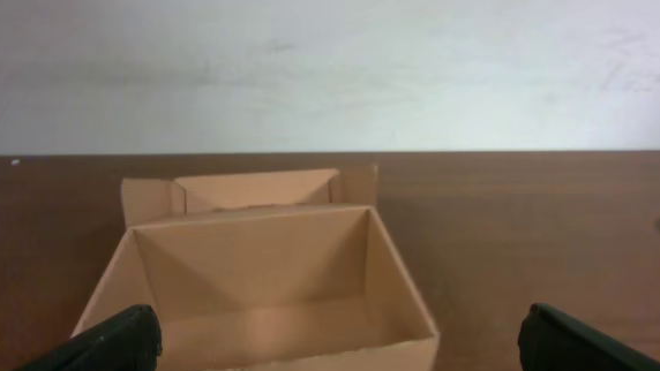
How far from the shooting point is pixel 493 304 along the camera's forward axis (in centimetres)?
34.8

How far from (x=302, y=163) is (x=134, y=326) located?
0.530 m

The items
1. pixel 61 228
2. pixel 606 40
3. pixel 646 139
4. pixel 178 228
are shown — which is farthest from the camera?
pixel 646 139

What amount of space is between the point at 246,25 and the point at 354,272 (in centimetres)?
39.7

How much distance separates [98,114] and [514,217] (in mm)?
636

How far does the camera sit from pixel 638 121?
641 millimetres

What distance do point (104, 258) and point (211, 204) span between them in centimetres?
12.4

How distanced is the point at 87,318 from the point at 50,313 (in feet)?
0.570

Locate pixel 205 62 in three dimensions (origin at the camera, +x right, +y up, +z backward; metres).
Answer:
(-0.184, 0.184, -0.569)

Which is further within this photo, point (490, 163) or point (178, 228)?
point (490, 163)

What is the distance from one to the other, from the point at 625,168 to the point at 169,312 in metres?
0.704

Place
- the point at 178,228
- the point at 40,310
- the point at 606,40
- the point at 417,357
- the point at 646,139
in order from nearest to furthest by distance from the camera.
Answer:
the point at 417,357 → the point at 178,228 → the point at 40,310 → the point at 606,40 → the point at 646,139

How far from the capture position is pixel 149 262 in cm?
30.1

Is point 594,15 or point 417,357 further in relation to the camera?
point 594,15

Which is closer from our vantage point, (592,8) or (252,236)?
(252,236)

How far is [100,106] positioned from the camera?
0.596m

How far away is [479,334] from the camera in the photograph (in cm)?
31.9

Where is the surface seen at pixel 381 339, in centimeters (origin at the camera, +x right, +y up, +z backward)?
(4.3, -12.9, -31.1)

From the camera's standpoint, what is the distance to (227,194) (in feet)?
1.406

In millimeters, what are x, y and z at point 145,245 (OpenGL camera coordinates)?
(-142, -47, -294)

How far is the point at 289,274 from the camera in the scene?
331 millimetres

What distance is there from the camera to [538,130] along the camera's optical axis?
0.643m

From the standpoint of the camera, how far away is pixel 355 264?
337 mm
